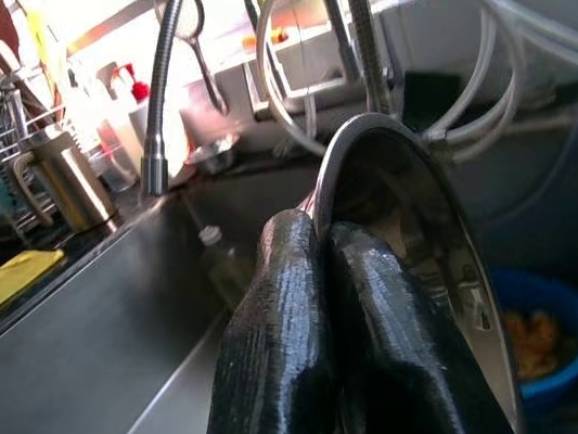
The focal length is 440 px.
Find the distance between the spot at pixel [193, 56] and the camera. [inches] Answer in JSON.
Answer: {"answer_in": 24}
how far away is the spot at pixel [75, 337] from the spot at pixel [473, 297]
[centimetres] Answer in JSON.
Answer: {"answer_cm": 48}
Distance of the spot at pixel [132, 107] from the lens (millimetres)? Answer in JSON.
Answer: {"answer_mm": 632}
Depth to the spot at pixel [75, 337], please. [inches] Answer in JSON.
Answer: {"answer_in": 20}
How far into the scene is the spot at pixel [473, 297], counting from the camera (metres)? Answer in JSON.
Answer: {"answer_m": 0.20}
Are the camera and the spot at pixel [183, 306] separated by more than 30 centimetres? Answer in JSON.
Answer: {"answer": true}
